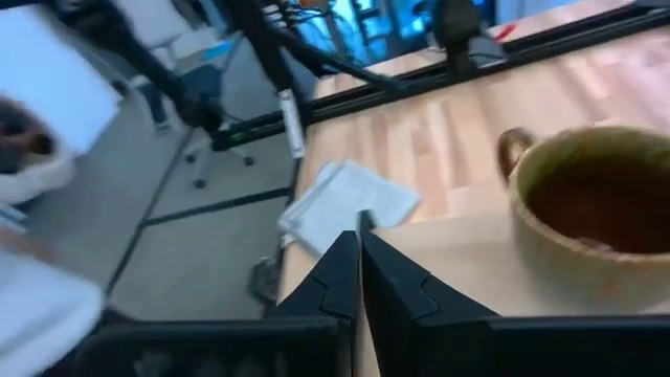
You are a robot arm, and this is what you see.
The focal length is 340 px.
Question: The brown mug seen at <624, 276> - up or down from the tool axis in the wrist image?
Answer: Go down.

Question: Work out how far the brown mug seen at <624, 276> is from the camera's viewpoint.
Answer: Its depth is about 0.173 m.

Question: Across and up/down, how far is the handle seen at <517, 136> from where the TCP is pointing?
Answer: The move is 0.131 m to the right and 0.001 m up.

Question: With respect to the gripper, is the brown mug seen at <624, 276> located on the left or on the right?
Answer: I'd say right.

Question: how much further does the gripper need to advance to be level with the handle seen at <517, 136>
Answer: 0.165 m or so.

